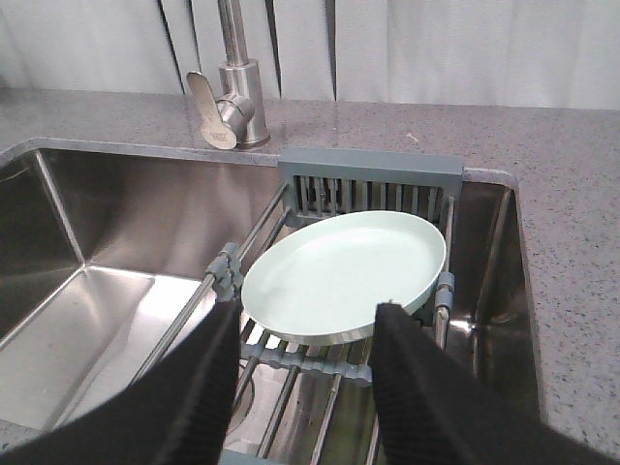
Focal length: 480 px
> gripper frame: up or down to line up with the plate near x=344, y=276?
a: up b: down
b: down
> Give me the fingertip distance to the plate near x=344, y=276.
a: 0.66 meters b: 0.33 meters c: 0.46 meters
b: 0.33 meters
